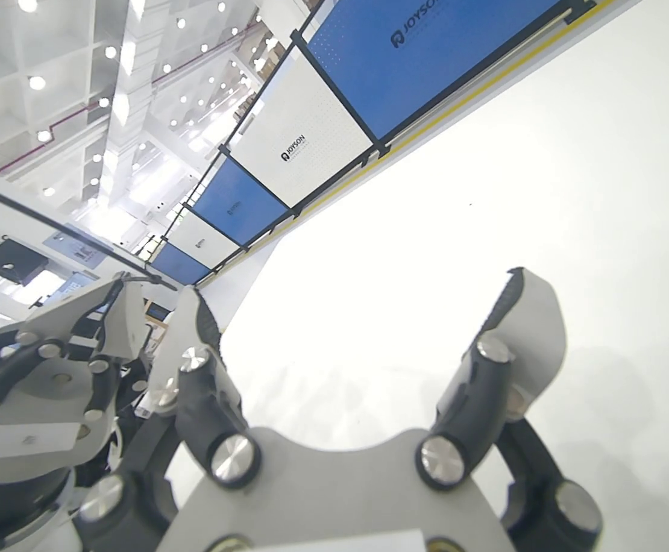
**Distance between the high white ceiling at <78, 60> and the spot at pixel <272, 7> please
Round it.**
4.5 m

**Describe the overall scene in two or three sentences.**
A two-fingered gripper in grey and black is held open over a bright white surface, with another similar mechanism at the left. Behind it, a row of alternating blue and white partition panels runs diagonally across the view. The setting is a large indoor hall with a white ceiling and many lights.

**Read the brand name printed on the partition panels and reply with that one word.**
JOYSON

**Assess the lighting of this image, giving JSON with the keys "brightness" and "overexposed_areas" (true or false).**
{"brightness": "bright", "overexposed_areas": true}

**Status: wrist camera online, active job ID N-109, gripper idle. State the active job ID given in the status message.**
The active job ID is N-109.

